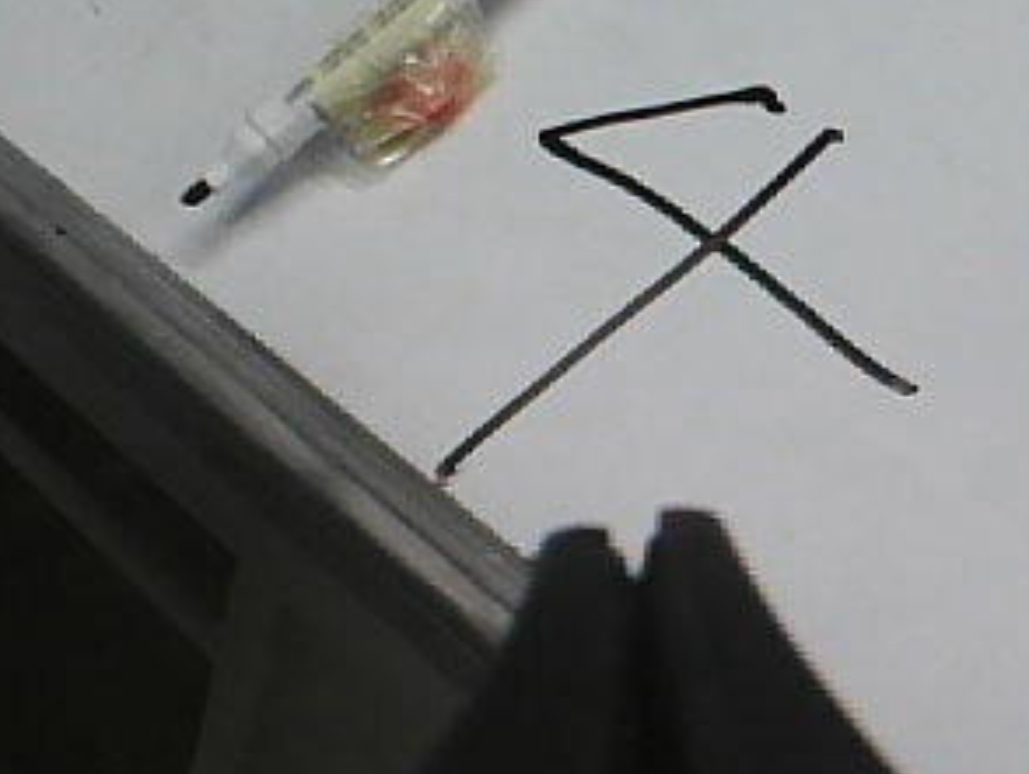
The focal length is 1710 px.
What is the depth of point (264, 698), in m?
0.48
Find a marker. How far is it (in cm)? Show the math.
Location: (404, 71)
Opposite edges: (366, 19), (451, 117)
Span in the image = sqrt((451 - 366)^2 + (117 - 19)^2) = 130 px
Actual span ≈ 3.3 cm
Depth = focal length * actual span / span in the image = 1710 * 3.3 / 130 = 43.4 cm
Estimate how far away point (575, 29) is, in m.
0.45
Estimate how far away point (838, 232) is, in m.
0.39
